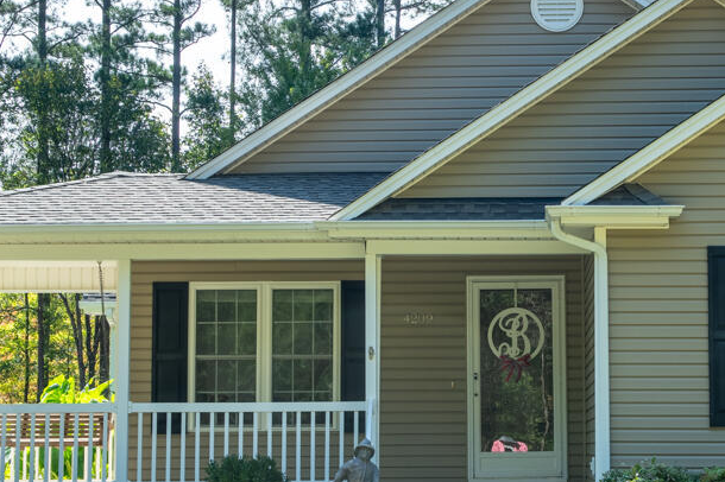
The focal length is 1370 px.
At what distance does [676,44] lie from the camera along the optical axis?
540 inches

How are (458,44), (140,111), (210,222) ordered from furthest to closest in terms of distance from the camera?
1. (140,111)
2. (458,44)
3. (210,222)

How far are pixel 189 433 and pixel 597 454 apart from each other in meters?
4.76

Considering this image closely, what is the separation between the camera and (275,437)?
14.1m

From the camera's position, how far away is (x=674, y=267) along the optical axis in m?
11.1

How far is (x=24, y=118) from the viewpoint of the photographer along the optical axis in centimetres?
3147

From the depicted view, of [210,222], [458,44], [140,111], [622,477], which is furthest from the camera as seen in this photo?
[140,111]

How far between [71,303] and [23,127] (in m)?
4.44

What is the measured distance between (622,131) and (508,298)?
2070 millimetres

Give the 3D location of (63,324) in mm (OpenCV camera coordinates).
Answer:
(-7373, 2086, 35053)

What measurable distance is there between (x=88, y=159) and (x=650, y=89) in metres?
19.6

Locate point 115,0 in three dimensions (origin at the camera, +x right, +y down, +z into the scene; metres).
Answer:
(-5.77, -5.68, 33.19)

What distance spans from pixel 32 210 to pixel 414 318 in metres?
3.89

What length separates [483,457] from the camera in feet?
45.1

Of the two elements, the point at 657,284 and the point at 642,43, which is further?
the point at 642,43

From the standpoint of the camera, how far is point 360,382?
1371 cm

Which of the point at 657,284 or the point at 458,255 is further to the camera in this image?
the point at 458,255

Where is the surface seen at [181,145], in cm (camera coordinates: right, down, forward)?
(-419, -224, 3266)

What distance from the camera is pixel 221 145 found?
32.3 m

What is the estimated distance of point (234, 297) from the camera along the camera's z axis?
14584mm

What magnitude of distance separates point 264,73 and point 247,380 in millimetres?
18664

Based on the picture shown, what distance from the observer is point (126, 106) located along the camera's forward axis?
103ft
